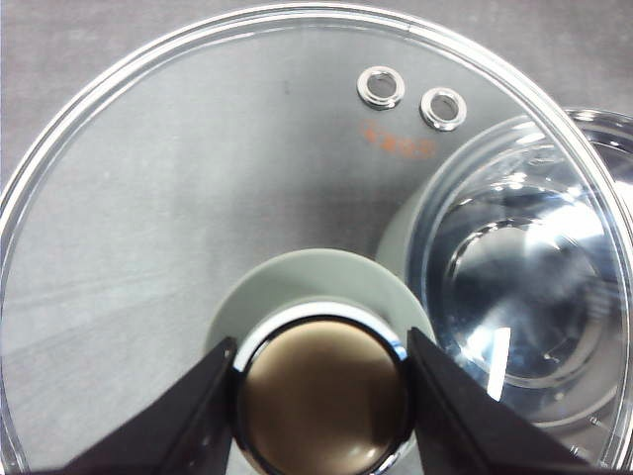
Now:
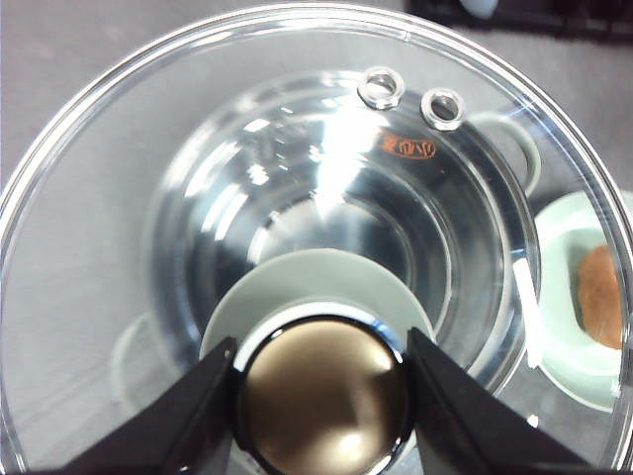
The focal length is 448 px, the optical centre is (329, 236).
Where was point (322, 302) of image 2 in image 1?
moved
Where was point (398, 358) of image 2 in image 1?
moved
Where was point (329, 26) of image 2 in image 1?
out of view
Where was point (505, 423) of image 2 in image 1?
on the gripper
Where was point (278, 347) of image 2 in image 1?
moved
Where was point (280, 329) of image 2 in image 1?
moved
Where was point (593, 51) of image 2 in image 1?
out of view
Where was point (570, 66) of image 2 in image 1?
out of view
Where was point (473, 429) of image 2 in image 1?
on the gripper
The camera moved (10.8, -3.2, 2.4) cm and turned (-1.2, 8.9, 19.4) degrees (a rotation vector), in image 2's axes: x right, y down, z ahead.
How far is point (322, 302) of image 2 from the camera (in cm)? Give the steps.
Same point in image 1: it moved, so can't triangulate
Depth by eye ≈ 10.9 cm
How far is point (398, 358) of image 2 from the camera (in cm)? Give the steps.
Same point in image 1: it moved, so can't triangulate
Depth by eye ≈ 10.7 cm
